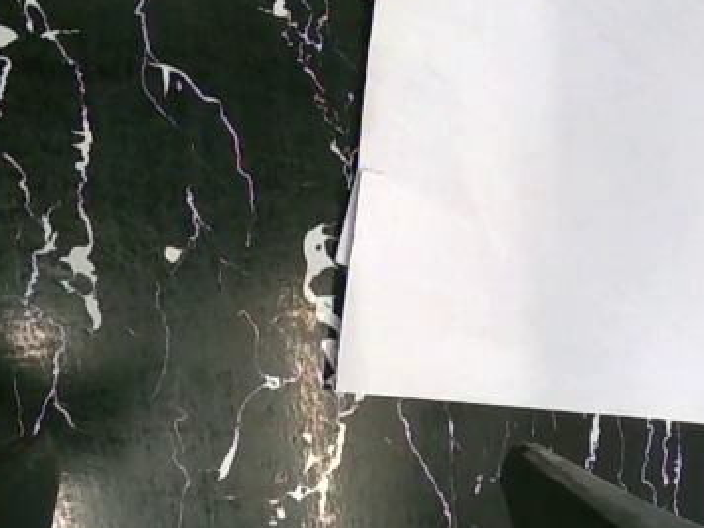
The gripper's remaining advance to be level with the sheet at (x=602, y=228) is 20cm.
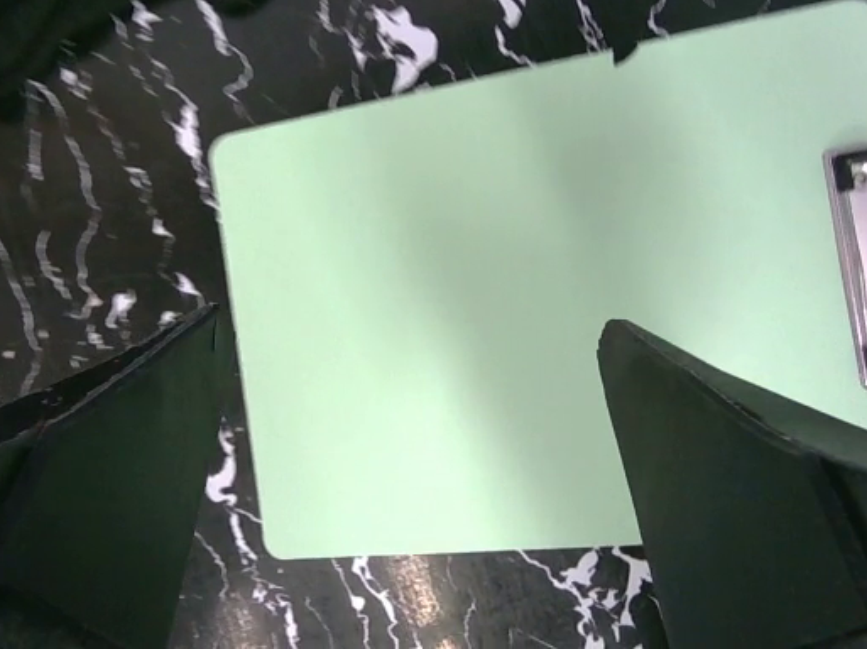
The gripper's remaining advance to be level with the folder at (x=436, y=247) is 12cm.
